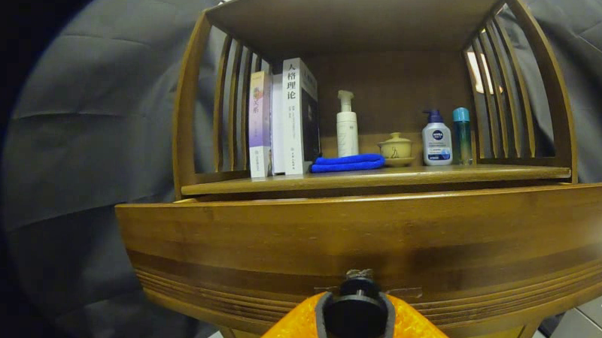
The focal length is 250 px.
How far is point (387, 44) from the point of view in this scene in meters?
0.532

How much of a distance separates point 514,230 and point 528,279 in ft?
0.183

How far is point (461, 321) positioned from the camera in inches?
4.65

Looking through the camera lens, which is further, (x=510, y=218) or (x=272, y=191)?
(x=272, y=191)

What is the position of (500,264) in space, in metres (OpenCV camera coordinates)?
(0.135, 0.073, 0.116)

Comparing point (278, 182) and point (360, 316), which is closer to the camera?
point (360, 316)

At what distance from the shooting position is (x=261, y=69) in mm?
623

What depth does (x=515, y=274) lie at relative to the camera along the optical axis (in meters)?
0.111

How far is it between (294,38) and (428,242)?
0.576 m

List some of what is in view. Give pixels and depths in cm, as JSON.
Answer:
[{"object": "teal bottle", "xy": [462, 135], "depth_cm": 43.9}, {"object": "small lidded pot", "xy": [396, 149], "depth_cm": 48.3}, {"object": "white pump bottle", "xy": [347, 125], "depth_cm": 50.3}, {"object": "folded blue cloth", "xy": [348, 162], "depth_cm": 45.2}]

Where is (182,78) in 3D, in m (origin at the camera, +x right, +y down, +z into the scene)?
(-0.200, -0.170, 0.341)

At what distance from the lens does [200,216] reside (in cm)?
19.0

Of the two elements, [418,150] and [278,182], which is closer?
[278,182]

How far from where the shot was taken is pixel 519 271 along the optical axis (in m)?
0.110

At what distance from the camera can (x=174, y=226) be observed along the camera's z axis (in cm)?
20.0

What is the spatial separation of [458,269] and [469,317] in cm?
5.2

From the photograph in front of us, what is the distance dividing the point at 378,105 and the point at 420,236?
51.9cm

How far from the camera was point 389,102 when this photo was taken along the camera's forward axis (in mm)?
575
